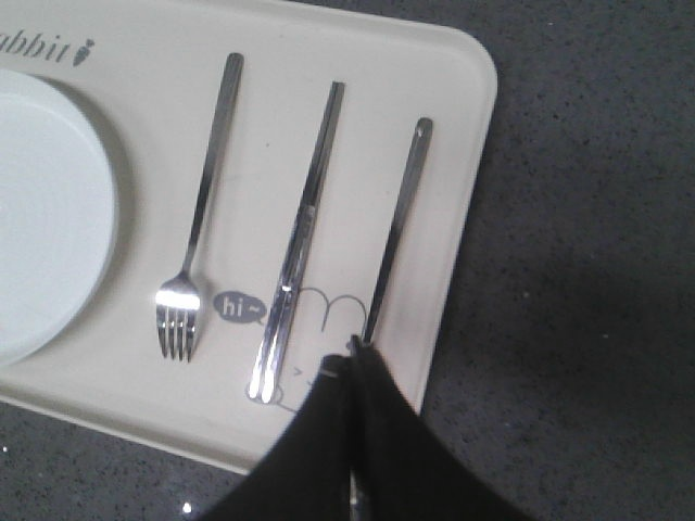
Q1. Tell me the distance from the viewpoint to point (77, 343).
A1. 12.6 inches

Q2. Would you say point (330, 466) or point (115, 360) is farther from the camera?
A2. point (115, 360)

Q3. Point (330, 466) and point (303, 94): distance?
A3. 10.8 inches

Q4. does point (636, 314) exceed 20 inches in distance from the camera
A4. nope

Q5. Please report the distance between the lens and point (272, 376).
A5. 11.9 inches

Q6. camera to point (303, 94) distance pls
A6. 12.5 inches

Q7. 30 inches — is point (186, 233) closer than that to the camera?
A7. yep

